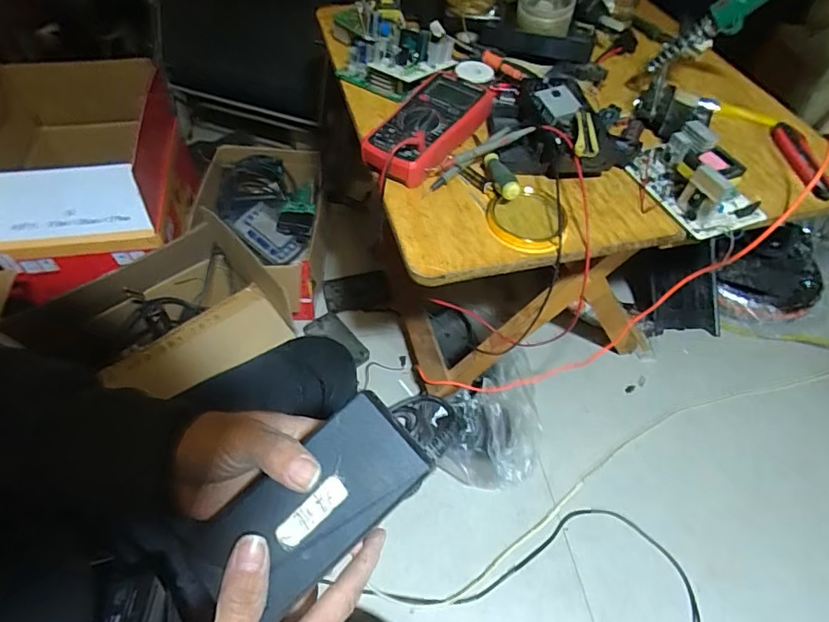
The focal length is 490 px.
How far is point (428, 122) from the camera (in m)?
0.609
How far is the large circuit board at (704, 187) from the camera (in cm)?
61.0
